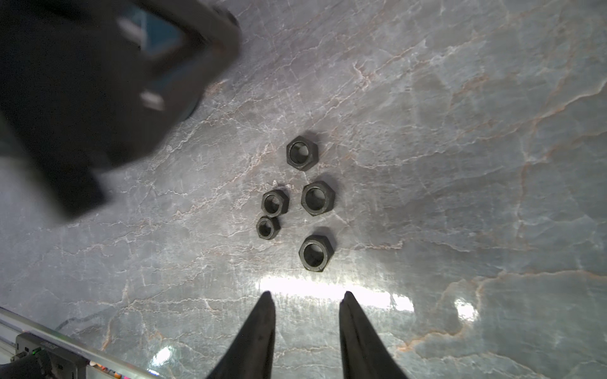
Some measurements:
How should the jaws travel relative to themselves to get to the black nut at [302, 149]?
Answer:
To land the fingertips on the black nut at [302, 149], translate the gripper 0.1 inches to the left, 1.4 inches up and 4.3 inches forward.
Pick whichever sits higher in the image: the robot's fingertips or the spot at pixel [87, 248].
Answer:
The spot at pixel [87, 248] is higher in the image.
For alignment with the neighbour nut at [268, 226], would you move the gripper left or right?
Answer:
The neighbour nut at [268, 226] lies to the gripper's left.
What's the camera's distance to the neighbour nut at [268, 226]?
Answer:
The neighbour nut at [268, 226] appears at a camera distance of 7.4 inches.
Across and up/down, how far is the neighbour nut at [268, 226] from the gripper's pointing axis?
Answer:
To line the gripper up with the neighbour nut at [268, 226] in its own frame, it should move 1.3 inches to the left and 1.0 inches down.
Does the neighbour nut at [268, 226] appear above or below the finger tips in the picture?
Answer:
The neighbour nut at [268, 226] appears above the finger tips in the picture.
